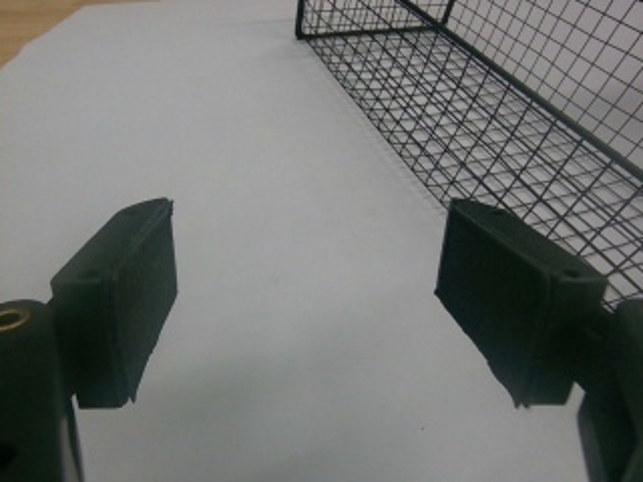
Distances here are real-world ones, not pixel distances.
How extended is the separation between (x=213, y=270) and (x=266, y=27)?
26.9cm

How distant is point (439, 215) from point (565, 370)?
166mm

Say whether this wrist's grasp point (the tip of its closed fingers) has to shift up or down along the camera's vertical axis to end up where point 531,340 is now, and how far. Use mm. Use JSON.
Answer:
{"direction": "down", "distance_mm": 22}

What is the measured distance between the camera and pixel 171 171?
0.230m

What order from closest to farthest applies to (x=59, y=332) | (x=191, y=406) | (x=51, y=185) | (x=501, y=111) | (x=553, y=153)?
(x=59, y=332) → (x=191, y=406) → (x=51, y=185) → (x=553, y=153) → (x=501, y=111)

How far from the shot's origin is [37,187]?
207mm

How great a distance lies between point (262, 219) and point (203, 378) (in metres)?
0.087

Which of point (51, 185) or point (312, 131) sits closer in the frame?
point (51, 185)

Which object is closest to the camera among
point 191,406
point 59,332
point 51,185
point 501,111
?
point 59,332

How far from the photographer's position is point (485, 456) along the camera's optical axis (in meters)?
0.158

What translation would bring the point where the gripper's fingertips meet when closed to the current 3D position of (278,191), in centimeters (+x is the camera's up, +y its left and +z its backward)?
(2.2, 1.8, -12.6)

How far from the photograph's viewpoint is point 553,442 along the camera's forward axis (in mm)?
166

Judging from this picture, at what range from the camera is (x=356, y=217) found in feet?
0.754

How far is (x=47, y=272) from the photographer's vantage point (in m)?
0.175

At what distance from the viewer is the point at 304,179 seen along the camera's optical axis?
244mm

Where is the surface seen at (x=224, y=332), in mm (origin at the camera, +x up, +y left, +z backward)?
(-37, 39, -172)

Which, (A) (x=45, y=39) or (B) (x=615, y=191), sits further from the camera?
(A) (x=45, y=39)

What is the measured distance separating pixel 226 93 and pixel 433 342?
0.210 m

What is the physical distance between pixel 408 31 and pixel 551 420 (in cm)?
34.2

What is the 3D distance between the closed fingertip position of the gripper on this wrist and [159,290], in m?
0.037

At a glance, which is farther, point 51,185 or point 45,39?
point 45,39

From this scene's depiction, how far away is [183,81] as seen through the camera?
295mm

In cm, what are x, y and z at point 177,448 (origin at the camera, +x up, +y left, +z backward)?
(-6.9, 4.8, -14.0)

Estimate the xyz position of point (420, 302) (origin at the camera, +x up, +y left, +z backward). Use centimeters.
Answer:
(-2.7, -4.4, -20.0)

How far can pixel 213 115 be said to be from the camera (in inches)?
10.72

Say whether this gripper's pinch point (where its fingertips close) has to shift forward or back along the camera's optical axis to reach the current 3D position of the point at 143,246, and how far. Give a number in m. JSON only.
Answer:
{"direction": "back", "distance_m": 0.026}

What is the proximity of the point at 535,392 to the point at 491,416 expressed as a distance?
0.097m
